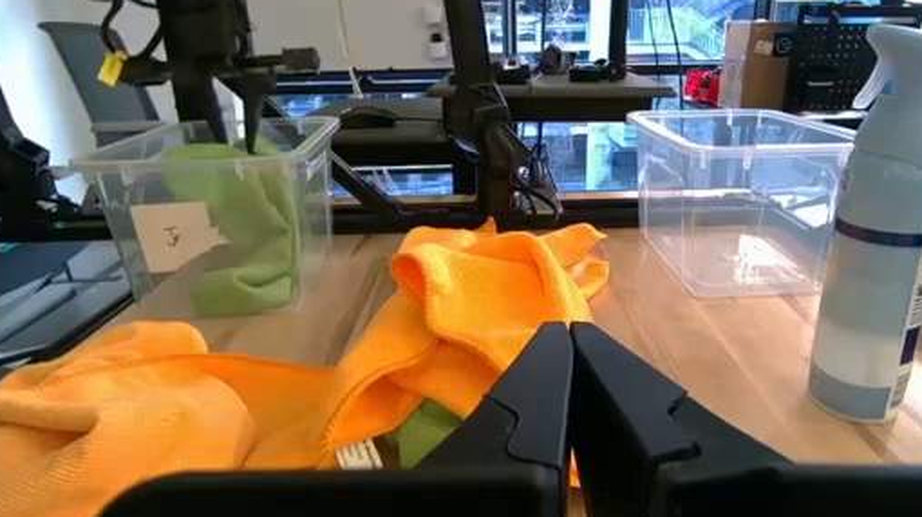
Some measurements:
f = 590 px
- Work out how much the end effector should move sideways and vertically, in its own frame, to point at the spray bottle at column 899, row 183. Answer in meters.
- It's 0.204 meters right and 0.026 meters down.
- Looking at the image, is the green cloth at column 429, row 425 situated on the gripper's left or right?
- From what I can see, left.
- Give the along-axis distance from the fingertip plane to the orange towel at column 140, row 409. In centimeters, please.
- 15.3 centimeters.
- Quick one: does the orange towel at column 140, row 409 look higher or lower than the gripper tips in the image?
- In the image, the orange towel at column 140, row 409 appears lower than the gripper tips.
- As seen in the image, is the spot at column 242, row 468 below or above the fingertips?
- In the image, the spot at column 242, row 468 is below the fingertips.
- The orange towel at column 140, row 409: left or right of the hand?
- Left!
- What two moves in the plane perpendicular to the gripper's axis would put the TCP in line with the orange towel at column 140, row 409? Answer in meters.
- Go 0.204 meters left and 0.126 meters down.
